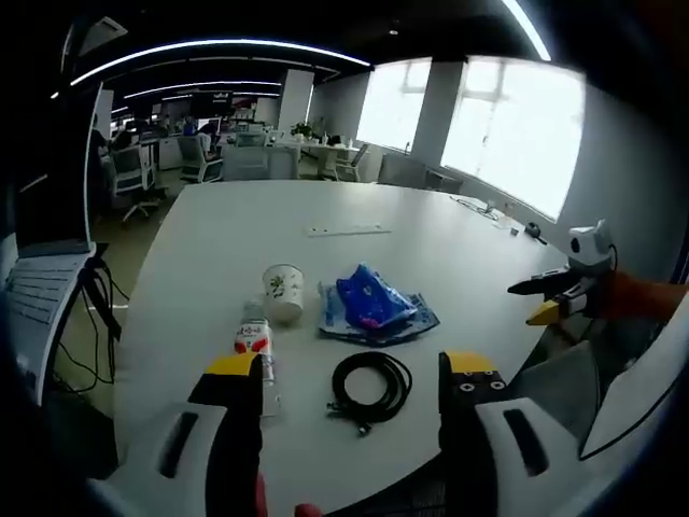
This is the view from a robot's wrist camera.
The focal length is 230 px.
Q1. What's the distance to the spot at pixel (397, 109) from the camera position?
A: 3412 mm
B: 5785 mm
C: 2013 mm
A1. A

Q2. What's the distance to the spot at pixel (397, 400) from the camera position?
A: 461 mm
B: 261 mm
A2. B

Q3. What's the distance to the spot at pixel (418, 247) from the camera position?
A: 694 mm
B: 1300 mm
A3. A

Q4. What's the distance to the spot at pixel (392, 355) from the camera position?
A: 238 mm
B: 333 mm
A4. B

